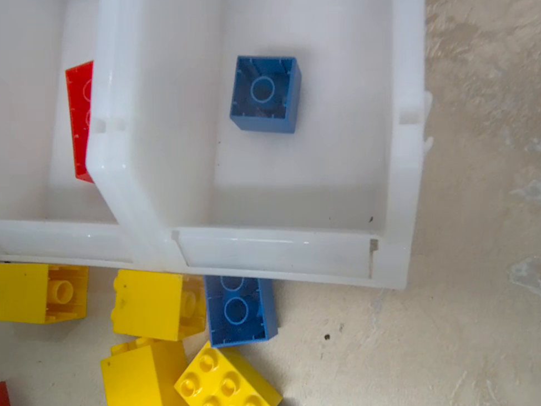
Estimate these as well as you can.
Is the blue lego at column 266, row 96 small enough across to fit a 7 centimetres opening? yep
